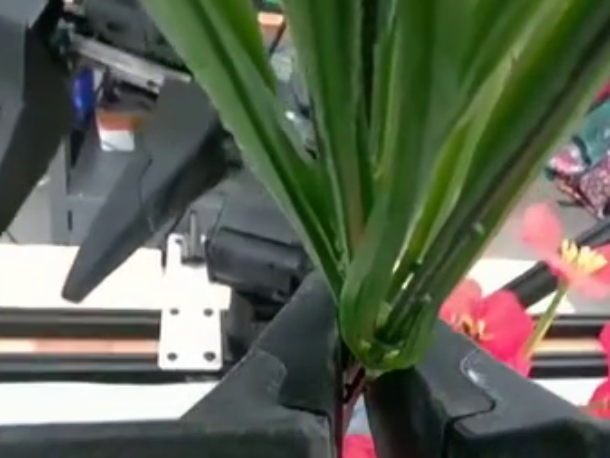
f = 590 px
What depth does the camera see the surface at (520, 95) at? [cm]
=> 6.4 cm.
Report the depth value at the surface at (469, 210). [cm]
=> 7.0 cm.
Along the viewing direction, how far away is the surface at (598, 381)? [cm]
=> 55.0 cm.
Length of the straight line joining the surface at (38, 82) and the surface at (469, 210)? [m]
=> 0.166 m.
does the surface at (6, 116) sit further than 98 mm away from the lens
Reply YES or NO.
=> YES.
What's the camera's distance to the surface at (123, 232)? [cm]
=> 17.9 cm.
